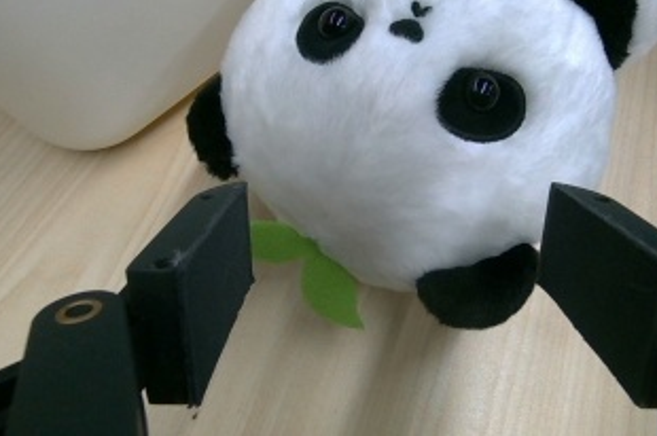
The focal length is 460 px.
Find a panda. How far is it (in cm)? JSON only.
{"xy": [401, 106], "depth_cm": 12.4}
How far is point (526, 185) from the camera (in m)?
0.132
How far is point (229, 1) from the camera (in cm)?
21.2
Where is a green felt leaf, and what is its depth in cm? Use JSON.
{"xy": [329, 284], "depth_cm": 18.9}
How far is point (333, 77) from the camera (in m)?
0.129
